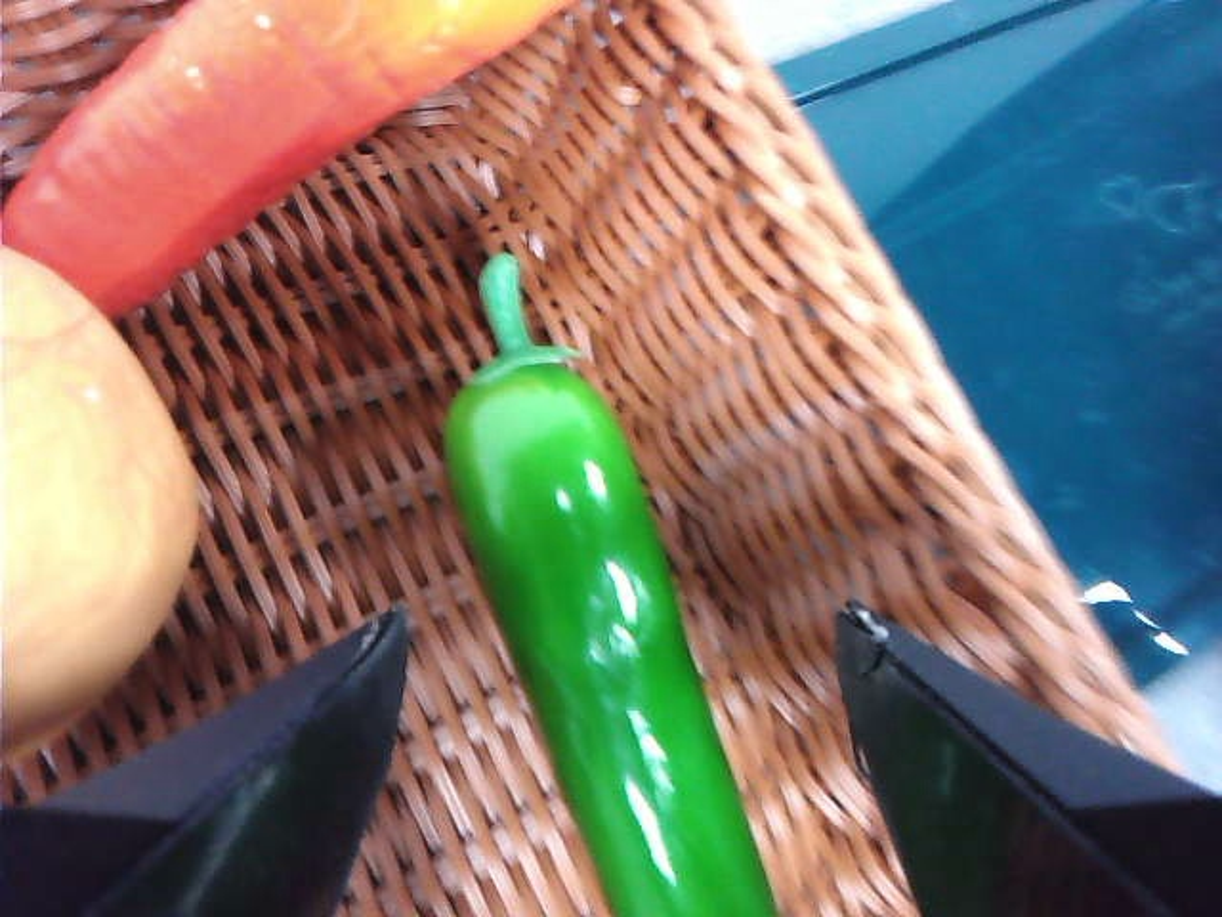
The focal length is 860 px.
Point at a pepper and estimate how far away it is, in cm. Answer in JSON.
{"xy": [545, 482], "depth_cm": 14.3}
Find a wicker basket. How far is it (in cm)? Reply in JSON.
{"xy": [684, 230], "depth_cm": 15.8}
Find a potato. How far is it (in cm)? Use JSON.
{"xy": [100, 511], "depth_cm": 12.0}
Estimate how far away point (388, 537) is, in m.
0.17
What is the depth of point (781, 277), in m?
0.14
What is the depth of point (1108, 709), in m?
0.13
